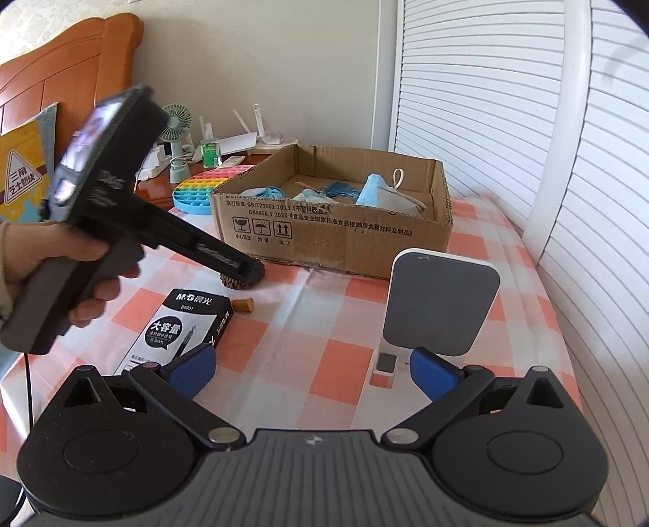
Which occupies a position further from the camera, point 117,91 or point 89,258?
point 117,91

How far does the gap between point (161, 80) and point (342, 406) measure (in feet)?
3.58

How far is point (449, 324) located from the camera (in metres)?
0.18

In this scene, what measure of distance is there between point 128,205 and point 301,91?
956 mm

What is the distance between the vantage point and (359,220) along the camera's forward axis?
27.6 cm

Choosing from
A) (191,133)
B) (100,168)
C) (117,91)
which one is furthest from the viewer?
(191,133)

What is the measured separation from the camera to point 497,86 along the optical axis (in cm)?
40.8

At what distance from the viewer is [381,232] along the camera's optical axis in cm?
27.8

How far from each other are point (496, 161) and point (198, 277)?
55.3 cm

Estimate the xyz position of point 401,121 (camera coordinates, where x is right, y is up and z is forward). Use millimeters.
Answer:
(294, 523, 881)

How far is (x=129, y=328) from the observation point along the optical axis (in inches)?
10.29

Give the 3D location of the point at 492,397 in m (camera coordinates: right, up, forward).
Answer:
(0.055, -0.037, 0.077)

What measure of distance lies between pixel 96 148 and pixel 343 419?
0.736ft

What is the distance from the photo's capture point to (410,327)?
0.19 m

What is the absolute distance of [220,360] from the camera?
237 mm

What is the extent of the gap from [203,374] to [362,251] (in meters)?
0.22

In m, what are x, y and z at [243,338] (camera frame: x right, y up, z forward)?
(-0.061, -0.052, 0.256)

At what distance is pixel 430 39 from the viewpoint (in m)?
0.58

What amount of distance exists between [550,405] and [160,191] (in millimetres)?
810

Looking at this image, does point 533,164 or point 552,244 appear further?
point 533,164

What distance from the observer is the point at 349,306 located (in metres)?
0.29

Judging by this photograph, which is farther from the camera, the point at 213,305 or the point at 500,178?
the point at 500,178

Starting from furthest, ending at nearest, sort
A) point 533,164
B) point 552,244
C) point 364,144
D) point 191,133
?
point 364,144 > point 191,133 > point 533,164 > point 552,244
